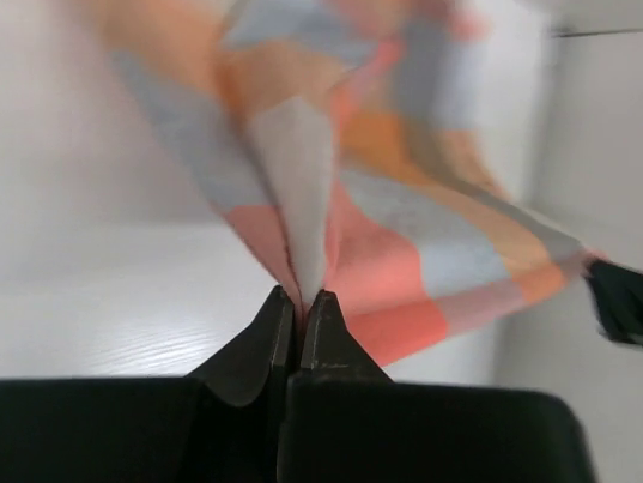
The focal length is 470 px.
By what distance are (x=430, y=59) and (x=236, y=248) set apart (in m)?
0.305

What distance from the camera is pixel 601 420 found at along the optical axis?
756 millimetres

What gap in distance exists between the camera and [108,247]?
1.048ft

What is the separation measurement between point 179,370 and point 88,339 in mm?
81

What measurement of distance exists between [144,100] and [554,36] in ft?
2.220

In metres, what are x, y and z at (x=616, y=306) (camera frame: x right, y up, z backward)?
(0.285, -0.063, -0.450)

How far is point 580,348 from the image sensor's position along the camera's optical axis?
77.5 cm

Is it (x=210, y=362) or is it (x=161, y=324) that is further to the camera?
(x=161, y=324)

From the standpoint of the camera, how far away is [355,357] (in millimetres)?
90

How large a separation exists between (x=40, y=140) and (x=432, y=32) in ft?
1.324

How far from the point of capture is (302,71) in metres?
0.367

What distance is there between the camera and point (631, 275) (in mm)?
457

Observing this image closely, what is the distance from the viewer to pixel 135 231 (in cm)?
33.0

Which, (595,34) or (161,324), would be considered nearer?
(161,324)

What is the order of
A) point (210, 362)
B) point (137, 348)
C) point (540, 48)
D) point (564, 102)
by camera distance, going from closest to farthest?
point (210, 362) < point (137, 348) < point (540, 48) < point (564, 102)

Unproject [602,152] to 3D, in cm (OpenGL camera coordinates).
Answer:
(44.5, 14.0, -73.9)

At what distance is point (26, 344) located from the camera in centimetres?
29.8

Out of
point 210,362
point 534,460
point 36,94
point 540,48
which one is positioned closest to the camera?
point 534,460

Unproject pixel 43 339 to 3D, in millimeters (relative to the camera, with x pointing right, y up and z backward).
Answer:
(-182, -64, -304)

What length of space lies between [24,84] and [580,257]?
472mm

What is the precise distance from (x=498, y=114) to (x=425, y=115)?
0.617 feet

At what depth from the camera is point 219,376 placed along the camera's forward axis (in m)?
0.079

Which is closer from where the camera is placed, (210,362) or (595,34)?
(210,362)
